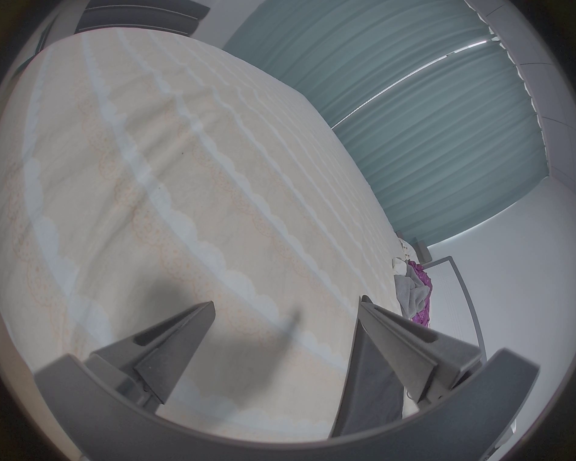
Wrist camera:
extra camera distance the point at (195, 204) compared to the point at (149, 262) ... 36 mm.
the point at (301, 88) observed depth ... 1172 mm.
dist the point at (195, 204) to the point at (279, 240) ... 85 mm.
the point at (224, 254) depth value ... 110 mm.
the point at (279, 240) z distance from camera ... 159 mm.
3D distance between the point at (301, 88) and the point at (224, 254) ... 1737 mm.
